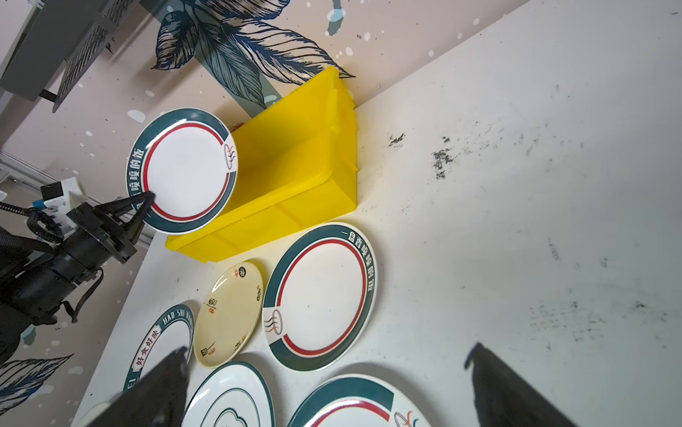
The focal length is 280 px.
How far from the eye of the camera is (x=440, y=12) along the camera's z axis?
45.9 cm

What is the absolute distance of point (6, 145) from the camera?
24.63 inches

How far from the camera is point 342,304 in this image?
351 millimetres

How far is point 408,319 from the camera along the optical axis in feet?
0.996

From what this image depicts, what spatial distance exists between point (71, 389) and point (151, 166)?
56.7cm

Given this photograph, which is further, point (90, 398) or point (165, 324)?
point (90, 398)

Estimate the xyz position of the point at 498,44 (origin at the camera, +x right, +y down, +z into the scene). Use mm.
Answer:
(235, -237, 422)

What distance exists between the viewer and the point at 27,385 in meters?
0.586

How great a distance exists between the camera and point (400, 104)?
0.484 meters

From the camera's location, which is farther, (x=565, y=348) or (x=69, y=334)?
(x=69, y=334)

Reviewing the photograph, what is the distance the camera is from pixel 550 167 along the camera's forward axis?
29.7 cm

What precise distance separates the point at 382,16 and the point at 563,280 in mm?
435

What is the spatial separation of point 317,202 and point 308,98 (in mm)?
224

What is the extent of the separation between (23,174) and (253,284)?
68.1 centimetres

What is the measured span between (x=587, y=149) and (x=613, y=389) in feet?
0.648

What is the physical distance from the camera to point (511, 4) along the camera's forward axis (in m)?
0.453

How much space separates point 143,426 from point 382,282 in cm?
28.8

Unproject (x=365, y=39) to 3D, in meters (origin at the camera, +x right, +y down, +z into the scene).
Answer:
(0.043, -0.287, 0.488)

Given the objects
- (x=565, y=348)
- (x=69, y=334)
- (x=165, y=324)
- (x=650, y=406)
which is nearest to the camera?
(x=650, y=406)

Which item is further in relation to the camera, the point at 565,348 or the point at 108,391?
the point at 108,391

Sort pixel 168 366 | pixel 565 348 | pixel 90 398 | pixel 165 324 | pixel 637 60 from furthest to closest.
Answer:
pixel 90 398, pixel 165 324, pixel 637 60, pixel 565 348, pixel 168 366

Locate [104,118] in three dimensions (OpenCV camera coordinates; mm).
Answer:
(-513, -193, 587)

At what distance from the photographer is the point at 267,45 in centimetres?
49.3
